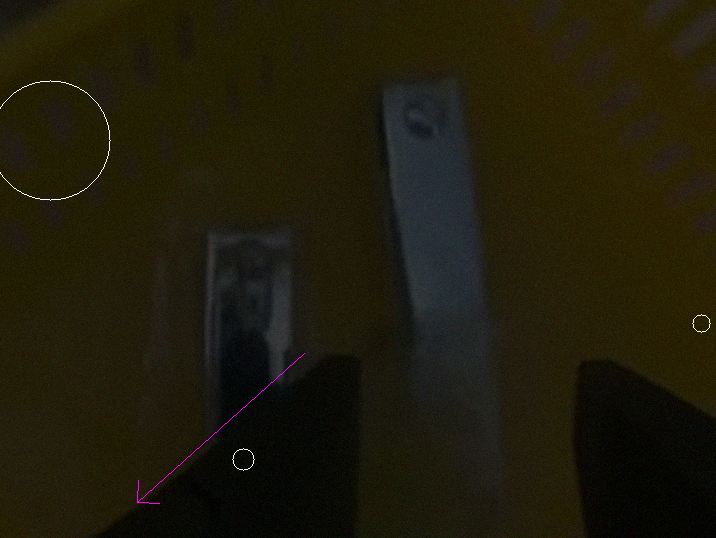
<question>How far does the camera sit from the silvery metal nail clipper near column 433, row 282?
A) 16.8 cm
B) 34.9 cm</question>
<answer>A) 16.8 cm</answer>
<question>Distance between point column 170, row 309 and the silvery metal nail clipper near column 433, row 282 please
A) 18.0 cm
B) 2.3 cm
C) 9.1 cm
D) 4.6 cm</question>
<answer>D) 4.6 cm</answer>
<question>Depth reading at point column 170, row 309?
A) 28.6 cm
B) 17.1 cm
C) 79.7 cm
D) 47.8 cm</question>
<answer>B) 17.1 cm</answer>
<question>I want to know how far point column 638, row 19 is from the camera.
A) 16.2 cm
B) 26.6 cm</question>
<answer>A) 16.2 cm</answer>
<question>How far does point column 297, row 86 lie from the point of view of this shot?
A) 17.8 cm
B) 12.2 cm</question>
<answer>A) 17.8 cm</answer>
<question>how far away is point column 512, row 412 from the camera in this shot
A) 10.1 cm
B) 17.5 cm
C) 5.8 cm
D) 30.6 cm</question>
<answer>B) 17.5 cm</answer>
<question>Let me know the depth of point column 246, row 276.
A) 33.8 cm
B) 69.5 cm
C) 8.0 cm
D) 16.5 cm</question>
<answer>D) 16.5 cm</answer>
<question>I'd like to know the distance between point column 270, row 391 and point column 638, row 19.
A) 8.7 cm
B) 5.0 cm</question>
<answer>A) 8.7 cm</answer>
